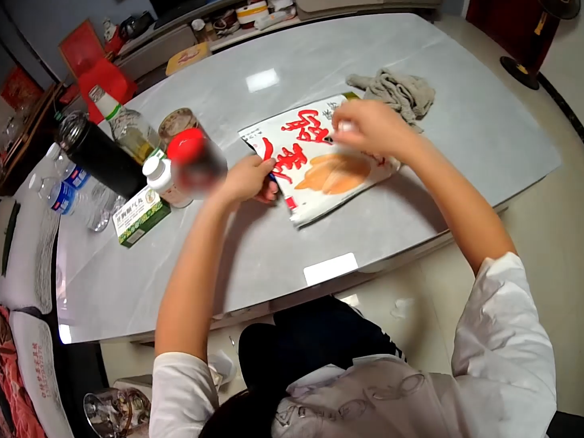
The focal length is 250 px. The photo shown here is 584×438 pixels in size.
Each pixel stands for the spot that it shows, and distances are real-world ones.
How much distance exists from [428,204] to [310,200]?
19.1 cm

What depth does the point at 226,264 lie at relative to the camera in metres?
0.38

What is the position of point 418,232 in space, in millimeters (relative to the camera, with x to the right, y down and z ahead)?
(193, 21, 340)

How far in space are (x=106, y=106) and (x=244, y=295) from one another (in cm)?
39.8

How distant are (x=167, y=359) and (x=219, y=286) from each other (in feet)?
0.50

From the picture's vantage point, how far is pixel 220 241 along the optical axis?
0.30 metres

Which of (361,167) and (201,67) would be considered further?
(201,67)

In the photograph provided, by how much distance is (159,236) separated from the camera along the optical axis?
1.366 feet

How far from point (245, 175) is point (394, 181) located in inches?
9.13

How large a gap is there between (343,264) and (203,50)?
1405 mm

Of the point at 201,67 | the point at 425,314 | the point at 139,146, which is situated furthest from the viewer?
the point at 425,314

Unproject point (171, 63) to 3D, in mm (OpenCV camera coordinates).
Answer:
(-723, -937, 1129)

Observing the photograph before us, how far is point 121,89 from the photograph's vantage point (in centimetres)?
119.1

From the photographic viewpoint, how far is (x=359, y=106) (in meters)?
0.28

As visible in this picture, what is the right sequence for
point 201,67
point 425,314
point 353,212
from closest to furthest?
1. point 353,212
2. point 201,67
3. point 425,314

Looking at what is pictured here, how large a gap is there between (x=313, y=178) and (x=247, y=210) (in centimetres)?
12.0

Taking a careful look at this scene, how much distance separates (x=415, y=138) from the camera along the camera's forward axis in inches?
10.01

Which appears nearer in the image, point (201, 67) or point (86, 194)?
point (86, 194)

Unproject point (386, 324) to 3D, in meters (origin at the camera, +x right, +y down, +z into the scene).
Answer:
(0.310, 0.347, 0.712)

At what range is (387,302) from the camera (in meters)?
0.73

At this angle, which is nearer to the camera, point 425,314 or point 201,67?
point 201,67

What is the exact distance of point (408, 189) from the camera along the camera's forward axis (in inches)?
14.22

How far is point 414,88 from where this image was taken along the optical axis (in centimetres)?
37.3
